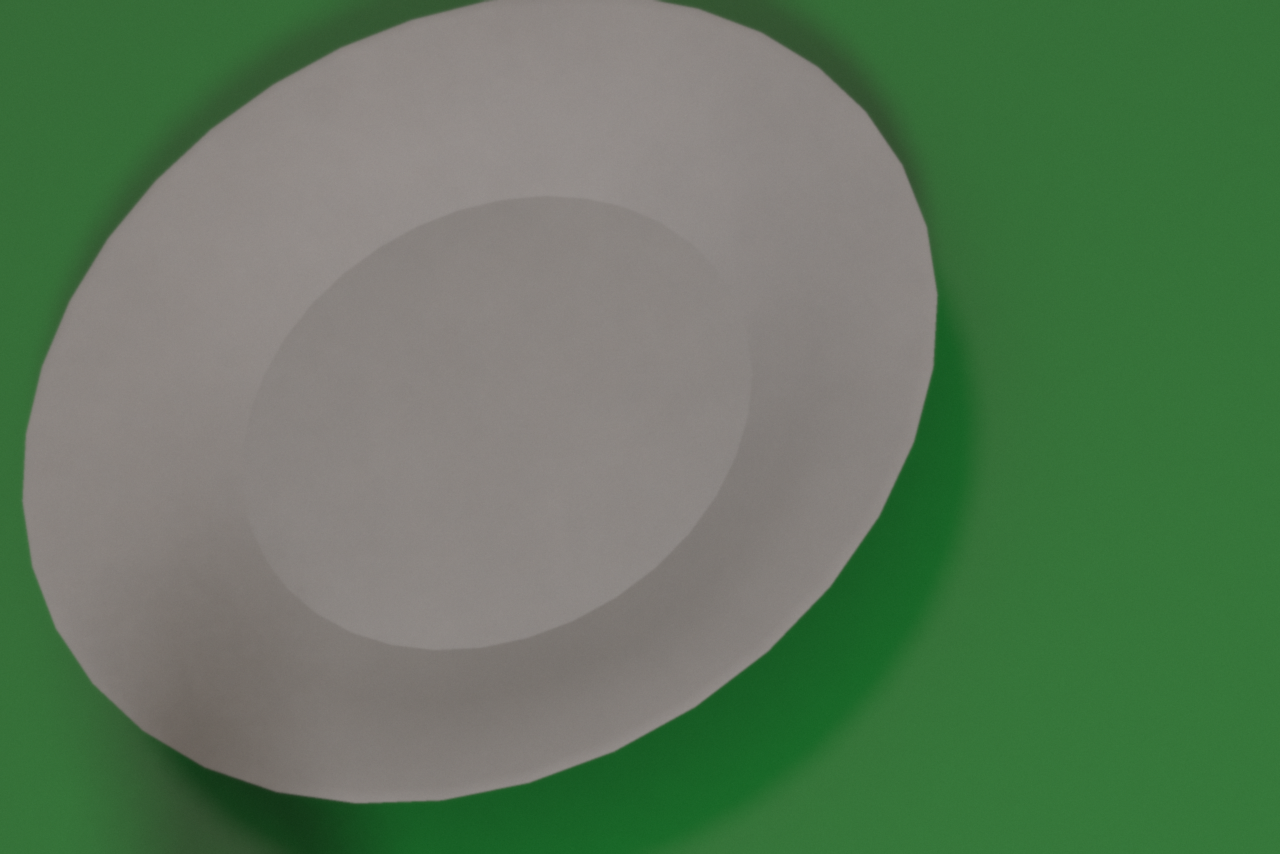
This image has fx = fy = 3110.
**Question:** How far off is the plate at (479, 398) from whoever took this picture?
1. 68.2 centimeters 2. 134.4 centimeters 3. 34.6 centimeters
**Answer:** 1.

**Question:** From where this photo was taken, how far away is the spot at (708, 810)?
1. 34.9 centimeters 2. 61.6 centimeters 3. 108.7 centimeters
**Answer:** 2.

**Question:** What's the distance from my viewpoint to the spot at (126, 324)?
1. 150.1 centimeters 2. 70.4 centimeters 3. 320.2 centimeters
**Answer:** 2.

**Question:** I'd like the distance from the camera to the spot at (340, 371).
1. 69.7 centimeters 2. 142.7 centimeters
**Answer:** 1.

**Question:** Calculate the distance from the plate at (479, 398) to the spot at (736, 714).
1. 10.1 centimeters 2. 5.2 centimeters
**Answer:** 1.

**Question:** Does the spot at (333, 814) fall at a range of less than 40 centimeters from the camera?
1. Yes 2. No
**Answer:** 2.

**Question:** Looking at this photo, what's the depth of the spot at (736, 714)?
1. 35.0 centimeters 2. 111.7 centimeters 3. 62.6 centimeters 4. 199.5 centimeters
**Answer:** 3.

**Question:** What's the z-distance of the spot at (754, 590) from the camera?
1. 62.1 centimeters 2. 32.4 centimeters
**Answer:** 1.

